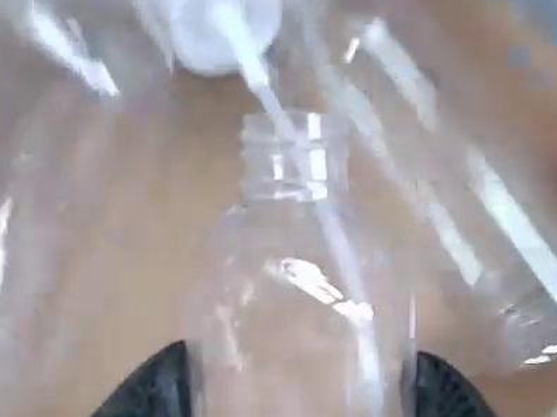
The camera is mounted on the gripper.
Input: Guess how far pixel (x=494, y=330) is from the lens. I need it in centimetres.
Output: 17.7 cm.
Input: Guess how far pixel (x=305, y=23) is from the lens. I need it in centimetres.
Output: 17.2 cm.
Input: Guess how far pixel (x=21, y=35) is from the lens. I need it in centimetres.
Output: 17.3 cm.
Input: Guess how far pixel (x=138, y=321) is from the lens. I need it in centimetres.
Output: 17.7 cm.
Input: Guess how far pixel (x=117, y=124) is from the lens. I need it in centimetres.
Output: 17.4 cm.
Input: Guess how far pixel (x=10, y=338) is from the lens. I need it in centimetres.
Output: 17.7 cm.
